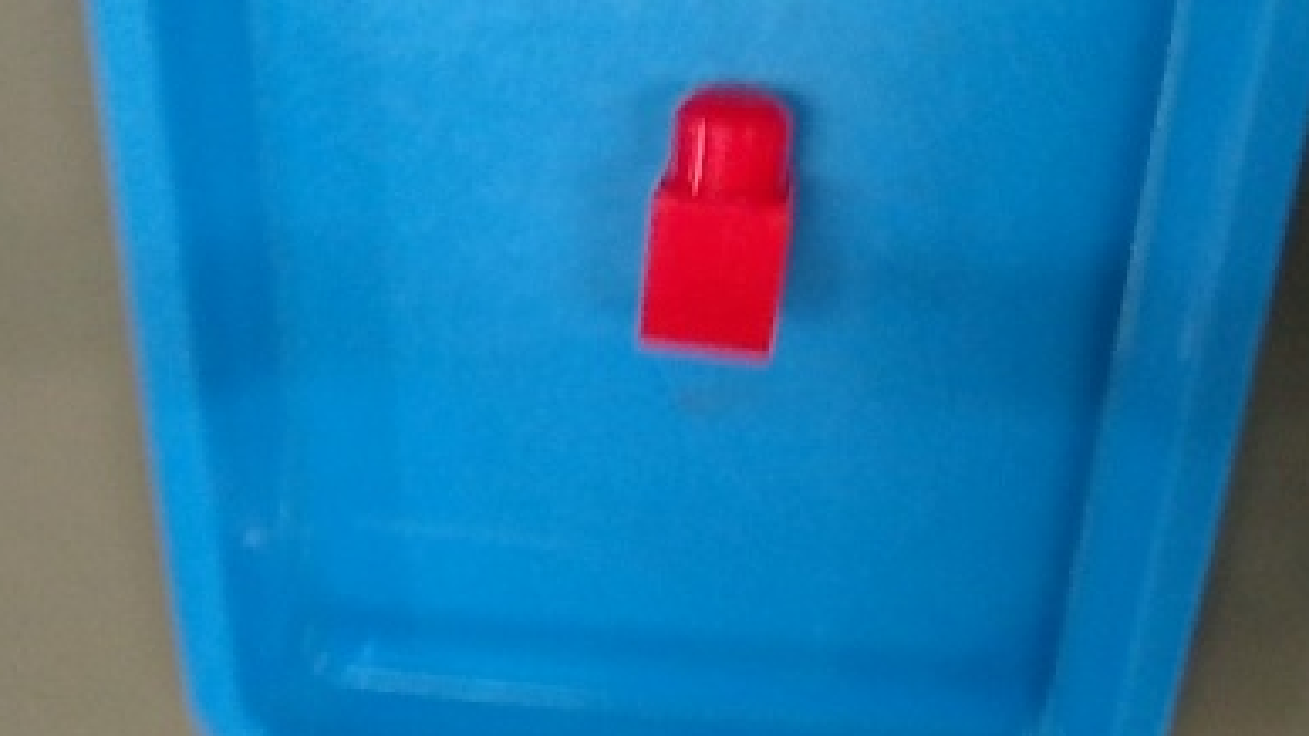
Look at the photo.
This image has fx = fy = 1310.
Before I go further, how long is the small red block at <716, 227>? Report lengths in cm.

about 6.2 centimeters

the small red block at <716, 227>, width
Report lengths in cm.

about 3.1 centimeters

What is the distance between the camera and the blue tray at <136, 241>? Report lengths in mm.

about 303 millimeters

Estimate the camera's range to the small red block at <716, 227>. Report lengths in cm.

about 29.3 centimeters

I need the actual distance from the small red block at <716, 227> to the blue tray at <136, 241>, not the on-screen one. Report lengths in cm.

about 13.6 centimeters

